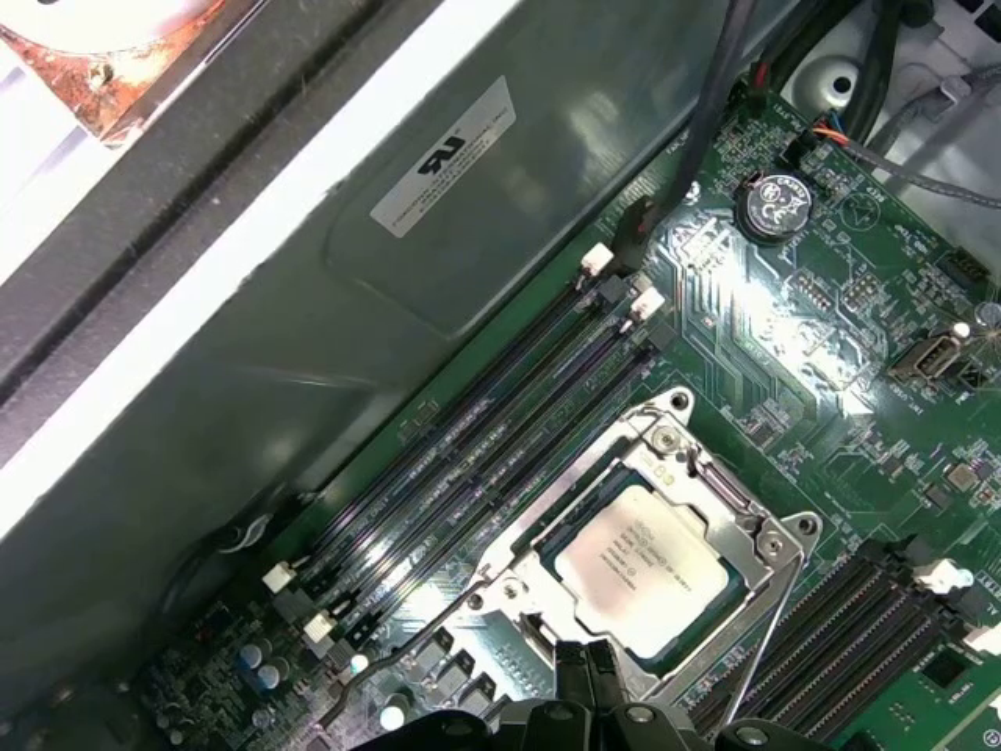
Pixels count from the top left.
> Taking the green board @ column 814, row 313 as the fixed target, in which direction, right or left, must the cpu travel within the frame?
Right.
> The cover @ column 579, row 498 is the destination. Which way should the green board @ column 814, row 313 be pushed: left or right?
Left.
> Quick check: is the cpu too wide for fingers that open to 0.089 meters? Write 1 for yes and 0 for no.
0
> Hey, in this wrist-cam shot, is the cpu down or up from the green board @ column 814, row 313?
Down.
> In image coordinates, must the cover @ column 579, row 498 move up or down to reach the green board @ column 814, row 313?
Up.
